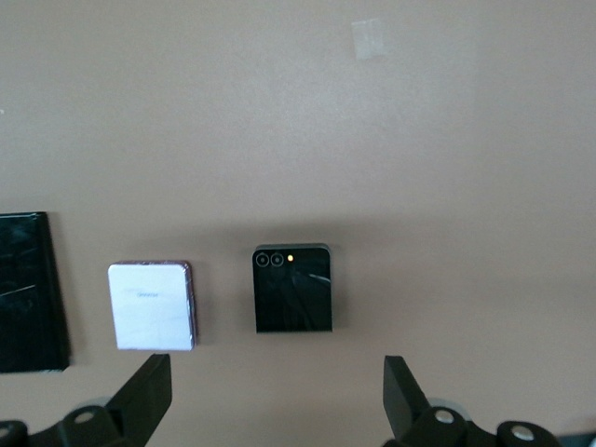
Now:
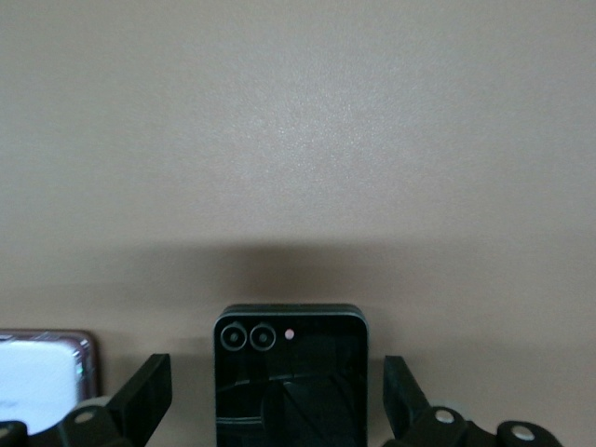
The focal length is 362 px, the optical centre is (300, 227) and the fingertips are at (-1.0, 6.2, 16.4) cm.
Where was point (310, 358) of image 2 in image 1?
[301, 269]
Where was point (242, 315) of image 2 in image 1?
[266, 249]
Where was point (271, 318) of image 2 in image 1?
[280, 250]
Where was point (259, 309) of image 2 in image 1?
[274, 246]
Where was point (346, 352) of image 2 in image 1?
[319, 267]
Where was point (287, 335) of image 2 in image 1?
[289, 258]
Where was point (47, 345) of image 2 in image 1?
[170, 266]
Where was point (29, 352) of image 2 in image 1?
[161, 269]
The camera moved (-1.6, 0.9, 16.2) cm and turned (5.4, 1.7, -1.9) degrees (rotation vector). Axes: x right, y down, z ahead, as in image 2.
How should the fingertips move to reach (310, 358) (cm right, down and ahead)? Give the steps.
In image 1: (301, 269)
Lens distortion: small
Without the rotation = (301, 269) rotated by (-5.4, -1.7, 1.9) degrees = (288, 304)
Shift in y = 304 - 358 = -54 px
Pixels from centre = 304 - 227 = 77 px
Depth = (focal length * move down - pixels from centre * move ahead) / shift = (362 * 0.9 - 77 * 16.2) / (-54) = (325.8 - 1247.4) / (-54) = -921.6 / (-54) = 17.1 cm
Right of the camera = (x - centre x) * depth / focal length = (310 - 300) * 17.1 / 362 = 0.5 cm
Down from the camera = (y - centre y) * depth / focal length = (358 - 227) * 17.1 / 362 = 6.2 cm
From the fingertips = (right, down, depth) - fingertips = (0.5, 6.2, 17.1) - (-1.0, 6.2, 16.4) = (1.5, 0.0, 0.7) cm
If I closed now, would that point be between the fingertips? maybe
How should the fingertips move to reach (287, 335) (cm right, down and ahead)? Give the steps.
In image 1: (289, 258)
Lens distortion: small
Without the rotation = (289, 258) rotated by (-5.4, -1.7, 1.9) degrees = (276, 292)
Shift in y = 292 - 335 = -43 px
Pixels from centre = 292 - 227 = 65 px
Depth = (focal length * move down - pixels from centre * move ahead) / shift = (362 * 0.9 - 65 * 16.2) / (-43) = (325.8 - 1053) / (-43) = -727.2 / (-43) = 16.9 cm
Right of the camera = (x - centre x) * depth / focal length = (287 - 300) * 16.9 / 362 = -0.6 cm
Down from the camera = (y - centre y) * depth / focal length = (335 - 227) * 16.9 / 362 = 5.0 cm
From the fingertips = (right, down, depth) - fingertips = (-0.6, 5.0, 16.9) - (-1.0, 6.2, 16.4) = (0.4, -1.2, 0.5) cm
If I closed now, would that point be between the fingertips? maybe
